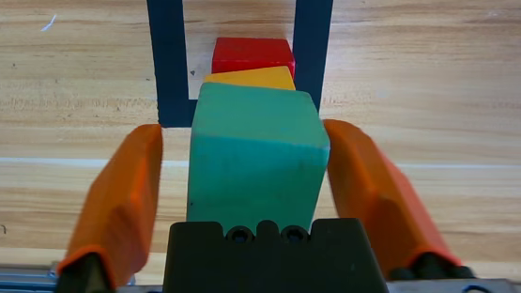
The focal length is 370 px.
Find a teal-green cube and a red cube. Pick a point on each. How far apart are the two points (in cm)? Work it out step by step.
Teal-green cube: pixel (259, 152), depth: about 11.0 cm
Red cube: pixel (236, 53), depth: about 18.2 cm
Offset across the image: about 4.2 cm
Depth offset = 18.2 - 11.0 = 7.2 cm
Total distance = sqrt(offset across the image^2 + depth offset^2) = sqrt(4.2^2 + 7.2^2) = 8.3 cm
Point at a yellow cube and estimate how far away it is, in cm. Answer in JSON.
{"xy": [269, 77], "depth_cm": 16.0}
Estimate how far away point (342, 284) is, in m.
0.067
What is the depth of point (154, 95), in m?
0.233
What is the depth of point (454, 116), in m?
0.228
